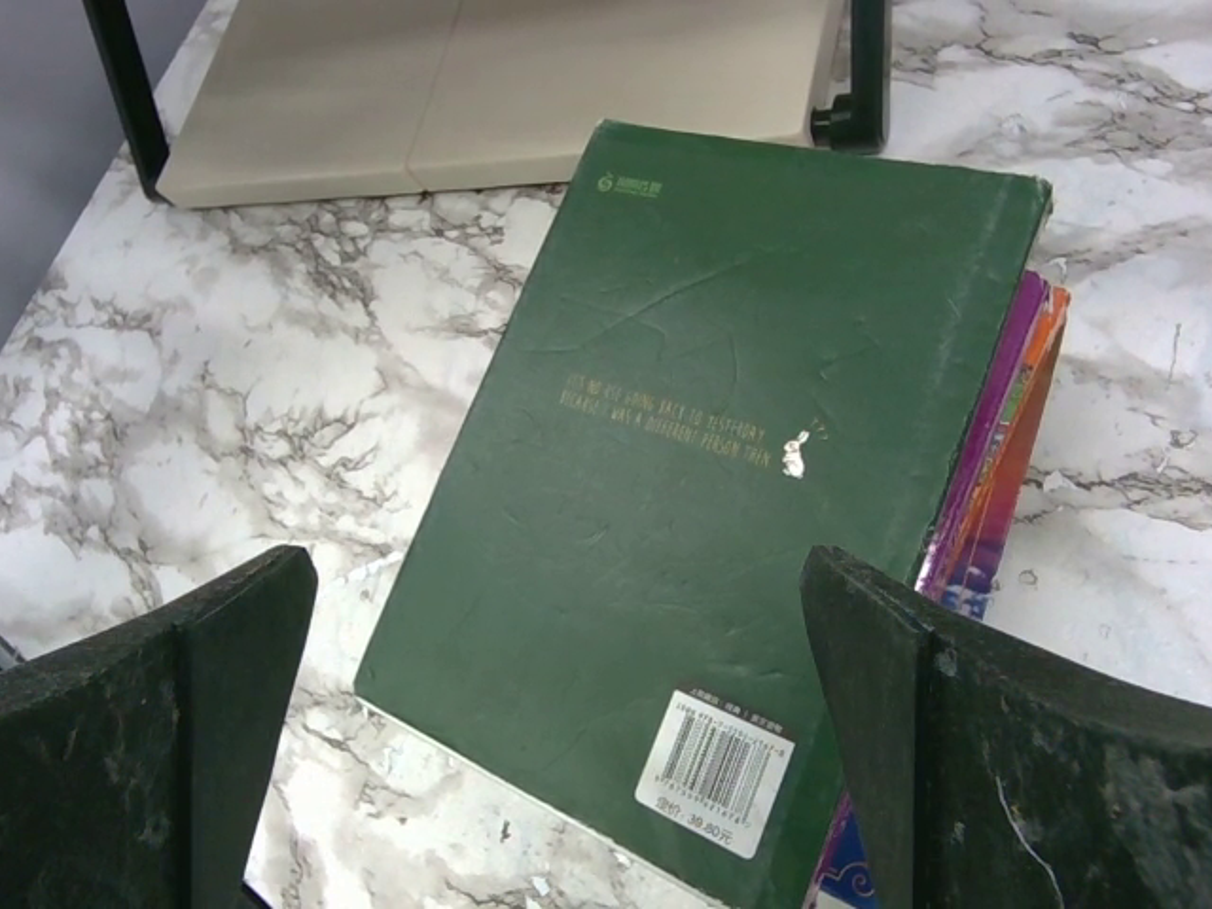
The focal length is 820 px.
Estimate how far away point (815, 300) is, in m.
0.244
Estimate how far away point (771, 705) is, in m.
0.216
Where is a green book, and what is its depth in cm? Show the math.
Location: (720, 415)
Opposite edges: (571, 816), (804, 149)
Span in pixels = sqrt((804 - 571)^2 + (816 - 149)^2) = 707 px
True span: about 21.3 cm
Distance from the camera = focal length * true span / span in pixels = 820 * 21.3 / 707 = 24.7 cm
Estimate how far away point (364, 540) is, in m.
0.430
